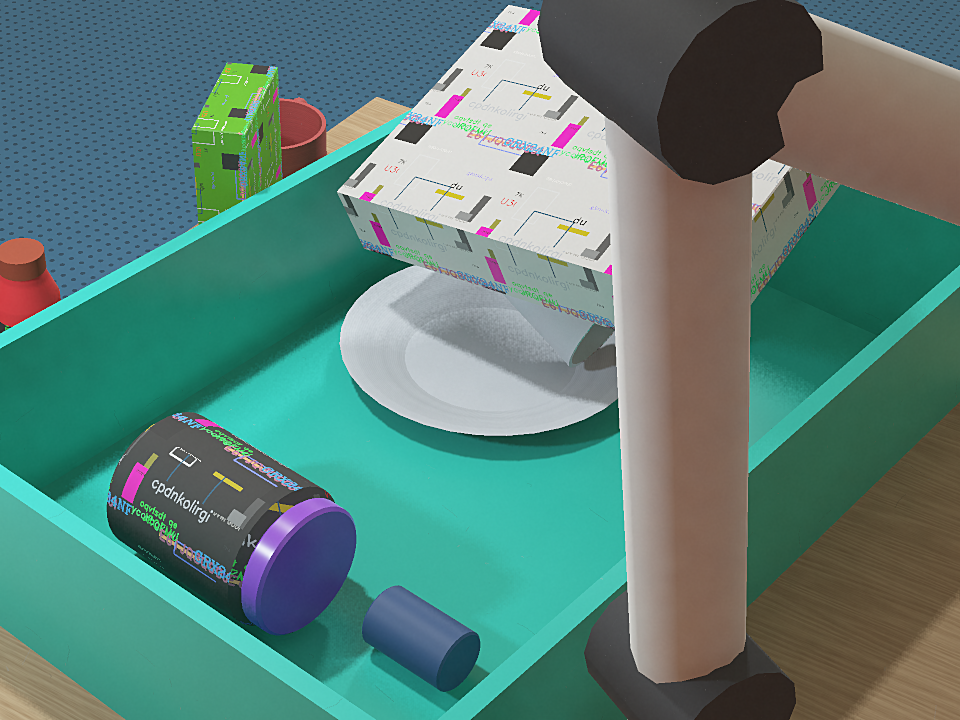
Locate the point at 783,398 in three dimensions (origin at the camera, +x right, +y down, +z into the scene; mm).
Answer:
(205, 26, 1242)

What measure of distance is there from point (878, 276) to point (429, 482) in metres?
0.36

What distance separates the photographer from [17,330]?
108.2cm

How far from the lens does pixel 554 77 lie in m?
1.23

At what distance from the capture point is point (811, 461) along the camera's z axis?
3.506 ft

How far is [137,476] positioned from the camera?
1.04 metres

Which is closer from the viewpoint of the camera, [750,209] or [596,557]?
[750,209]

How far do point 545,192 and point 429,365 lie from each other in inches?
6.53

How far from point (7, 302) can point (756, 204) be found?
1.556 ft

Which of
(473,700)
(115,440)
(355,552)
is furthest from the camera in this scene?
(115,440)

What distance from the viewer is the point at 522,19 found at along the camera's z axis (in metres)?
1.29

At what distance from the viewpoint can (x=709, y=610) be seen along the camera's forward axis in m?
0.76

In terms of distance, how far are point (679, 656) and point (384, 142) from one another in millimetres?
556

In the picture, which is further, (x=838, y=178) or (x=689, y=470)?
(x=689, y=470)

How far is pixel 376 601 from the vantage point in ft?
3.37

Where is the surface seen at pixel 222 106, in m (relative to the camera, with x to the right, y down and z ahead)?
(-0.169, -0.167, 1.206)

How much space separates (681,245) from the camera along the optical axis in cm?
63.5
